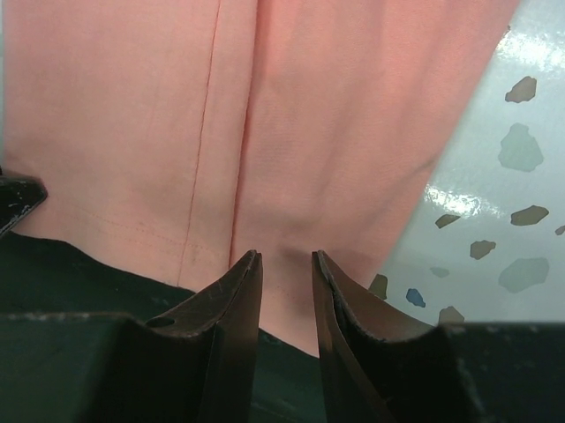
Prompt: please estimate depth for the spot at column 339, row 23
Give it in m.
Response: Roughly 0.130 meters.

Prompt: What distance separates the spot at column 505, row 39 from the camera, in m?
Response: Roughly 0.126 meters.

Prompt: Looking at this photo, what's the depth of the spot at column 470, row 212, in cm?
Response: Roughly 14.9 centimeters.

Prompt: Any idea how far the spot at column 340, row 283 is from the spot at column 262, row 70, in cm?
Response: Roughly 9.3 centimeters.

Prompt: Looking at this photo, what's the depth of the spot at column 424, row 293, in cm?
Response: Roughly 16.6 centimeters.

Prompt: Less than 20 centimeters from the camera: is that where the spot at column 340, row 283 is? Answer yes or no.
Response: Yes.

